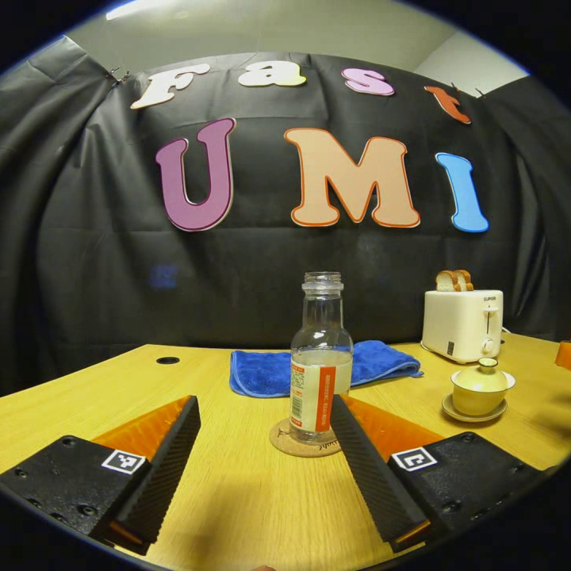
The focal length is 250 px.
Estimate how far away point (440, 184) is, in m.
0.54
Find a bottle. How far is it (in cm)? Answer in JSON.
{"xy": [322, 342], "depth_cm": 22.2}
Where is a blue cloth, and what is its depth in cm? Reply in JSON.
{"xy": [258, 369], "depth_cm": 41.6}
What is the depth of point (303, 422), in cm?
22.6
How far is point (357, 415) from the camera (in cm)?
11.7
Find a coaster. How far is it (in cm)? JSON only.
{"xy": [308, 450], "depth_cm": 21.4}
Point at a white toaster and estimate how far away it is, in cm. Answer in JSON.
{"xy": [463, 314], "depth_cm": 37.9}
